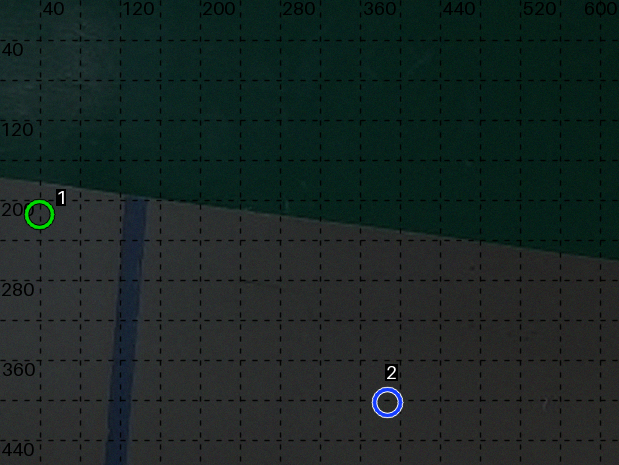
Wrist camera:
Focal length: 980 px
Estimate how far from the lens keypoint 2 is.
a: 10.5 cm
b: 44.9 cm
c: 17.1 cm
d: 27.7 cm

b: 44.9 cm

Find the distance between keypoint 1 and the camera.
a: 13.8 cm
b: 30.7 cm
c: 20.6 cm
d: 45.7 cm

d: 45.7 cm

